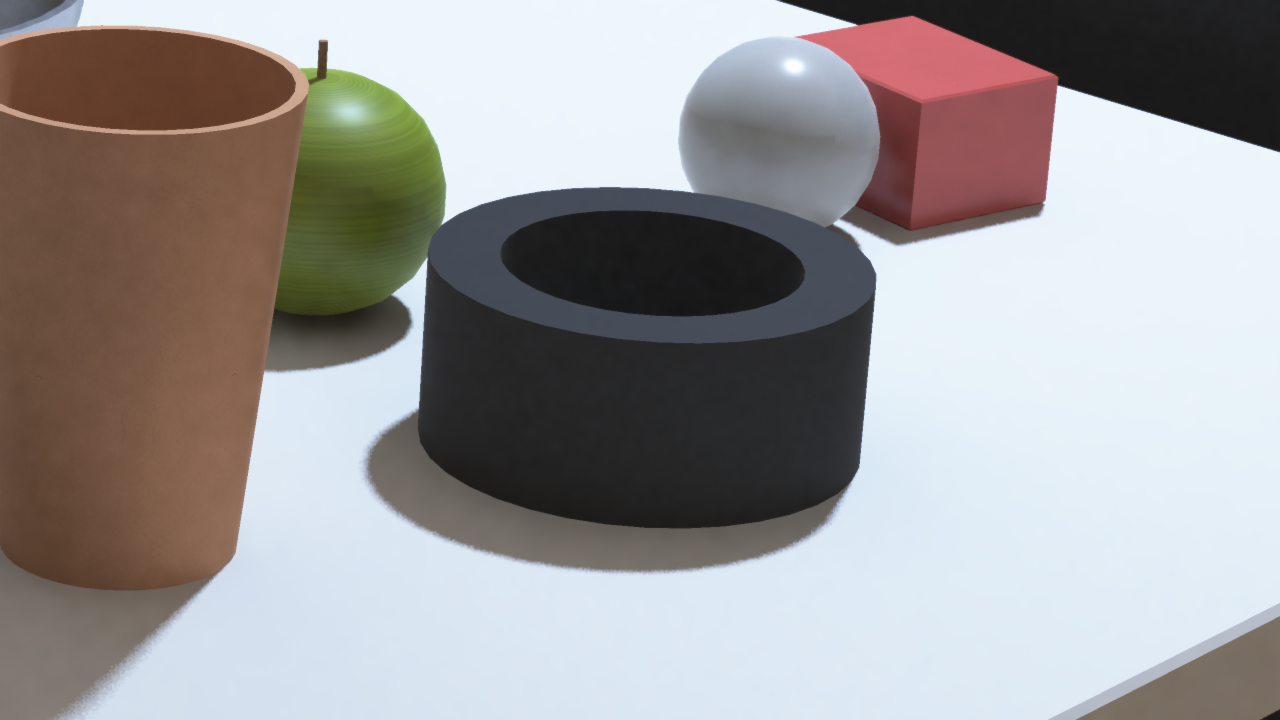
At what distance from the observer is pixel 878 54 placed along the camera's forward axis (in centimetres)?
143.3

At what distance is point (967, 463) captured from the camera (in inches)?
49.15

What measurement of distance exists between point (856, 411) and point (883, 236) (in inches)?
7.37

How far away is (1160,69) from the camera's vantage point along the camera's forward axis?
5.224 ft

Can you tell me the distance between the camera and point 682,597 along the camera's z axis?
1.16 metres

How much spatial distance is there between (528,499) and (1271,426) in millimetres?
211

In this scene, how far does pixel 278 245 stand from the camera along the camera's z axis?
112.9 cm

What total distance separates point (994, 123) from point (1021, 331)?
0.10 meters

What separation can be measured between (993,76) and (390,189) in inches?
8.60

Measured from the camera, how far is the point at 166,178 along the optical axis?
1094 mm

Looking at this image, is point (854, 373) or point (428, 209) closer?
point (854, 373)

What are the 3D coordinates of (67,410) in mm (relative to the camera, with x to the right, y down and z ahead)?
(-129, 11, 1120)

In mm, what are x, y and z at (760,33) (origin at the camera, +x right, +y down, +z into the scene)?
(38, -104, 1578)

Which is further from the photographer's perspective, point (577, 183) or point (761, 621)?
point (577, 183)

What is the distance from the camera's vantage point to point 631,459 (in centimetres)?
118.9

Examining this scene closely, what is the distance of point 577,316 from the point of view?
1.19m

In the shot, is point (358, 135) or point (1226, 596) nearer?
point (1226, 596)
